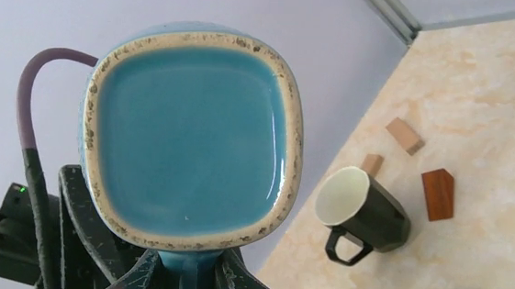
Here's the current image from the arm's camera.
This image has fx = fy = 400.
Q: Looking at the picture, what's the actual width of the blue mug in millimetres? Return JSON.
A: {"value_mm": 53}
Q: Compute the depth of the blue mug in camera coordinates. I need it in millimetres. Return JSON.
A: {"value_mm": 89}
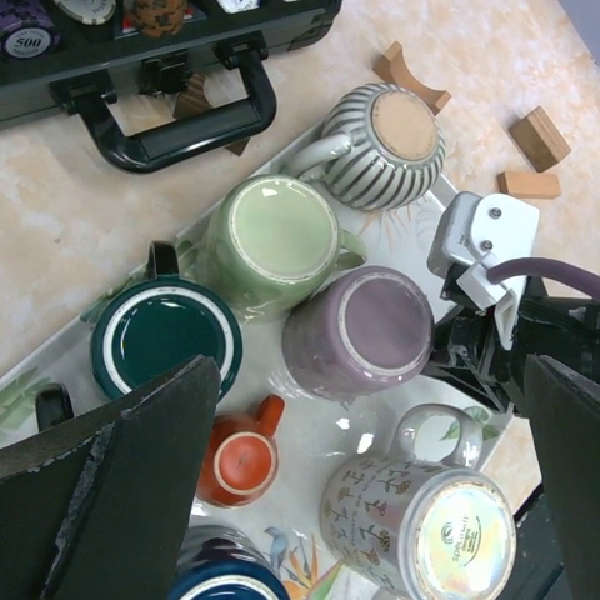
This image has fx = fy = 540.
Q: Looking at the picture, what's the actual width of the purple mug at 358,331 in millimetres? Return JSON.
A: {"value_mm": 75}
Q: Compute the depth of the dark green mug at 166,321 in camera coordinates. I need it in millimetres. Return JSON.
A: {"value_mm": 304}
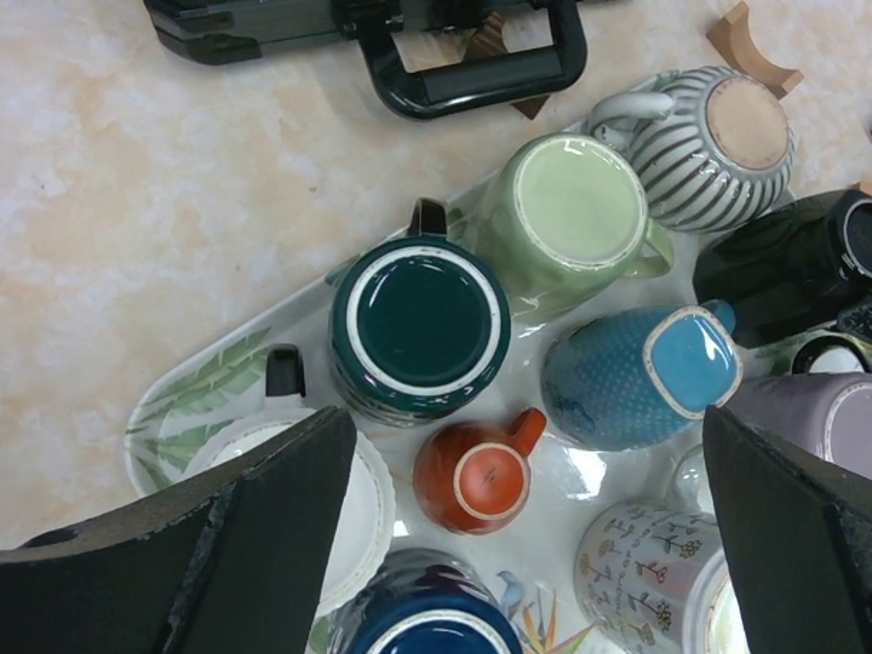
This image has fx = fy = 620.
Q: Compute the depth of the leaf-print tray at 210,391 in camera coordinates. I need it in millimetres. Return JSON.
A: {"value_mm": 325}
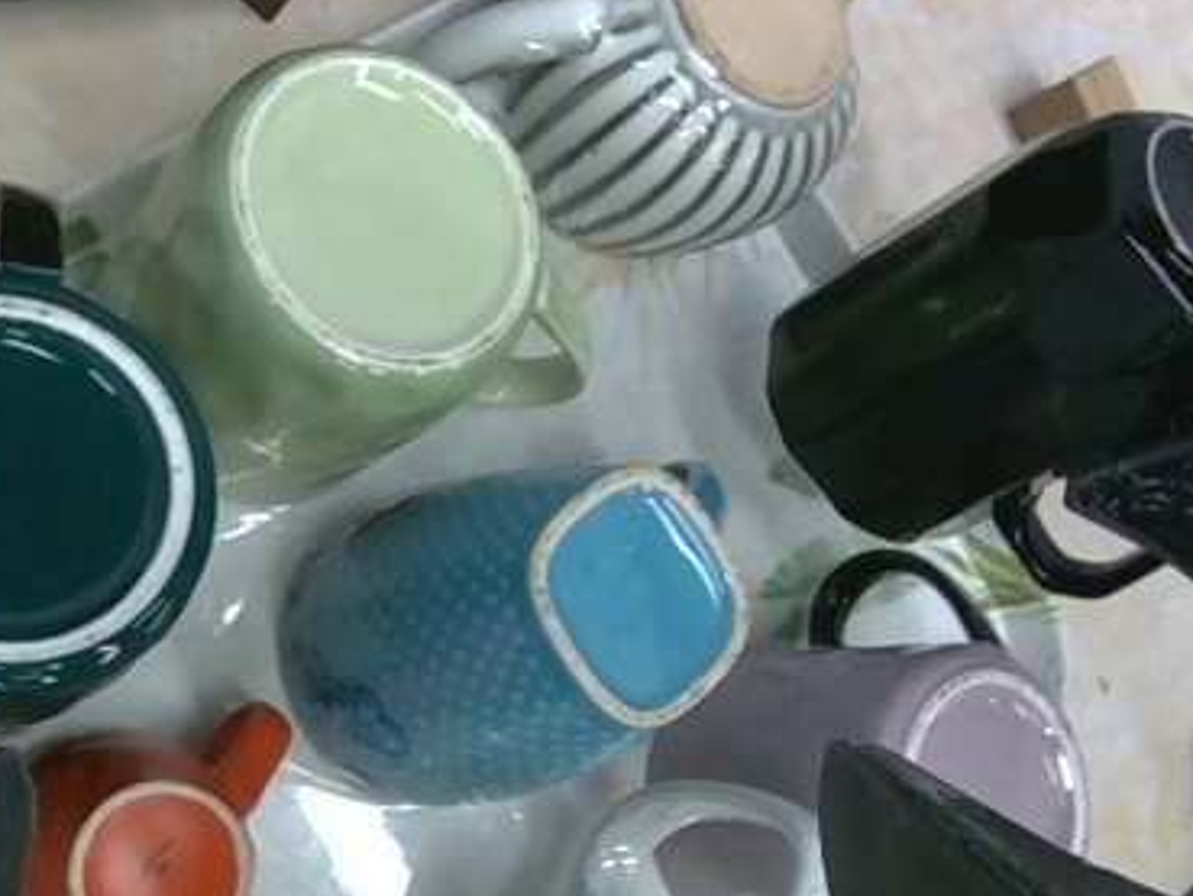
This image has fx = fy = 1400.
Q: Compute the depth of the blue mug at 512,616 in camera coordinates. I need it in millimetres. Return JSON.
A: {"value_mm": 286}
